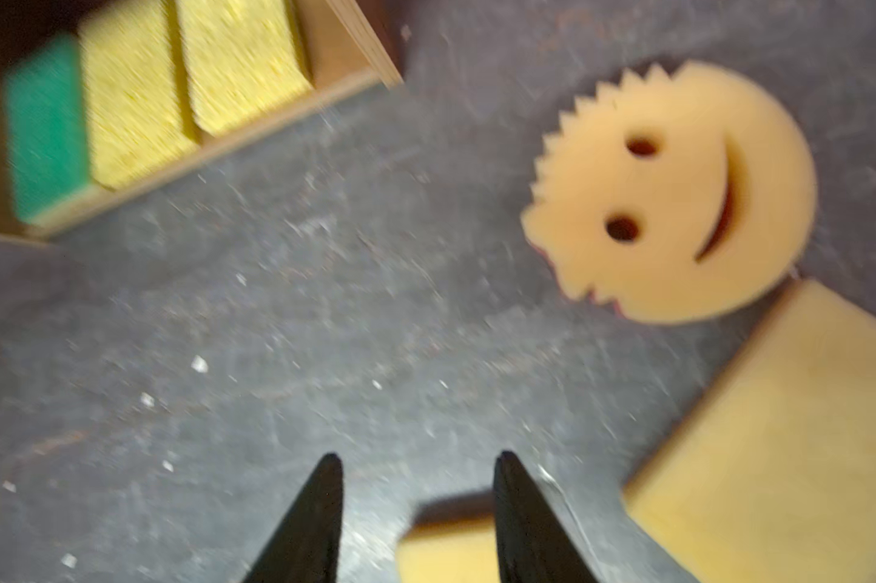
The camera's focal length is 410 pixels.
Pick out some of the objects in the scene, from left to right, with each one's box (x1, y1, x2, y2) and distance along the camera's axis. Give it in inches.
1. green sponge: [4, 34, 90, 222], 11.2 in
2. yellow smiley face sponge: [522, 61, 816, 324], 6.3 in

